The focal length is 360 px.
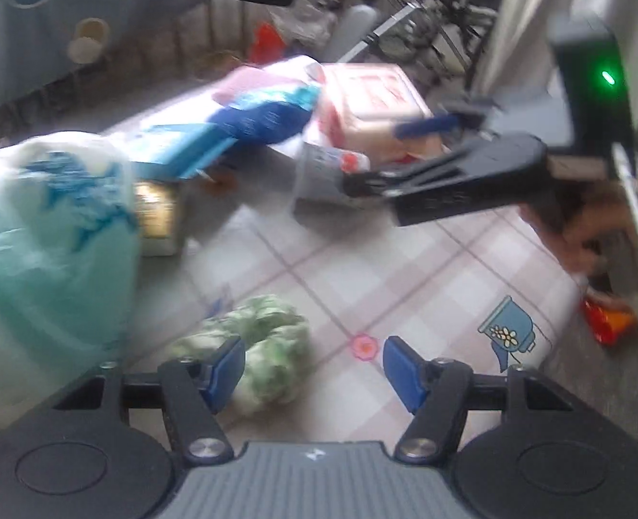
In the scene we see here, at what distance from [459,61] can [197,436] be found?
1.313 m

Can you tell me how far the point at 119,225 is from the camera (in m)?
0.197

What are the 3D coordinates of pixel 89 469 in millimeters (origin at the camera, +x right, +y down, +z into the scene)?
(-42, 39, 48)

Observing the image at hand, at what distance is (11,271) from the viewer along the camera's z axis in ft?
0.435

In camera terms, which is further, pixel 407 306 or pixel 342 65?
pixel 342 65

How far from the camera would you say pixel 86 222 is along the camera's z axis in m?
0.176

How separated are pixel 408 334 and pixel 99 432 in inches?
9.24

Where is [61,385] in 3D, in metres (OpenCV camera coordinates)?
(-0.139, 0.067, 0.148)

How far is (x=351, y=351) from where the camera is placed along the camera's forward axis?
0.253 meters

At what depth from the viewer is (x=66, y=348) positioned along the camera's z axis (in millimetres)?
155

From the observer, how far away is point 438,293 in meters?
0.285

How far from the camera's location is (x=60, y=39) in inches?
33.10

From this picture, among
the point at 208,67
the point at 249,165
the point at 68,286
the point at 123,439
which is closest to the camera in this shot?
the point at 123,439

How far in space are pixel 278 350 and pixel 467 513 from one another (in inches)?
6.86

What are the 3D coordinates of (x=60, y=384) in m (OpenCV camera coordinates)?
(-0.139, 0.067, 0.147)

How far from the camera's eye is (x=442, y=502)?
0.046 m

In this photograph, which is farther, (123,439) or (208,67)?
(208,67)

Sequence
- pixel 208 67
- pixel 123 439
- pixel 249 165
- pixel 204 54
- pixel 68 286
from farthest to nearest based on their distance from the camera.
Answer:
pixel 204 54 > pixel 208 67 > pixel 249 165 > pixel 68 286 > pixel 123 439

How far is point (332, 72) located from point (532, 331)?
365 millimetres

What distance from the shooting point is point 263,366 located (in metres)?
0.202

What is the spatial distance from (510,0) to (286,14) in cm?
92.8

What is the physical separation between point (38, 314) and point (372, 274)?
242 millimetres

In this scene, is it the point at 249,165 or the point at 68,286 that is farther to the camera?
the point at 249,165
